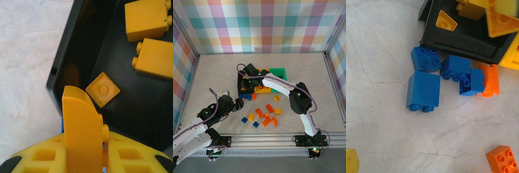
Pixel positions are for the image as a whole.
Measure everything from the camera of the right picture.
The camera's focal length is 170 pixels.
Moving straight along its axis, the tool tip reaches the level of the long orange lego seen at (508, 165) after 9.8 centimeters.
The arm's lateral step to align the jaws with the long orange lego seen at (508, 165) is 9.3 centimeters right.
